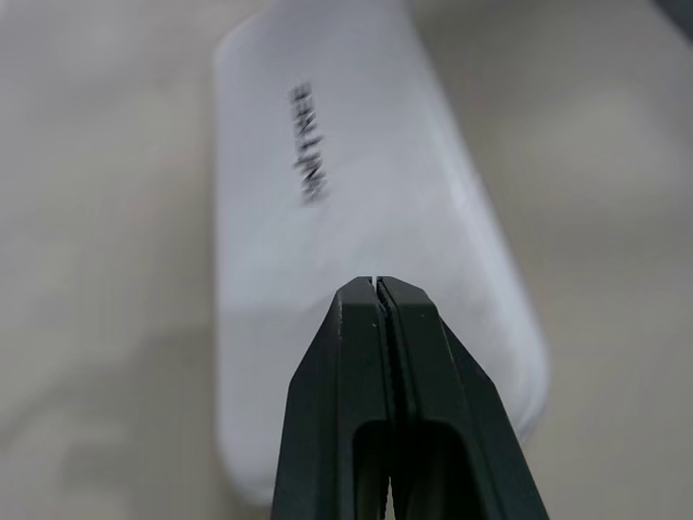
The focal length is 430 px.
Please determine how far apart pixel <418, 392> and pixel <366, 340> are. (in mm) Number only.

11

nearer the camera? pixel <454, 380> or pixel <323, 150>

pixel <454, 380>

which is deeper pixel <407, 320> or pixel <335, 186>

pixel <335, 186>

From where the camera sits, does pixel <301, 196> lie nearer than pixel <418, 392>?

no

